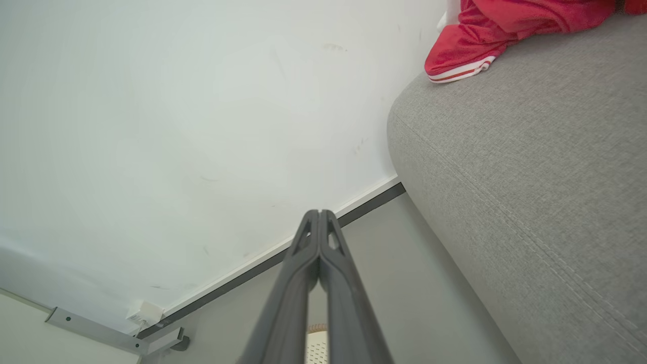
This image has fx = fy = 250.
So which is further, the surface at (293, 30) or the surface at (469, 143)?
the surface at (293, 30)
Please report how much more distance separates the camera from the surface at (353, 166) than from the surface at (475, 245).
16.7 inches
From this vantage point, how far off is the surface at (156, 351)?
31.5 inches
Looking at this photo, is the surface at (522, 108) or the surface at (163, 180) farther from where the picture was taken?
the surface at (163, 180)
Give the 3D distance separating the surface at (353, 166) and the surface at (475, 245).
17.7 inches
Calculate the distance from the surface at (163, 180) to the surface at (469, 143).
26.2 inches
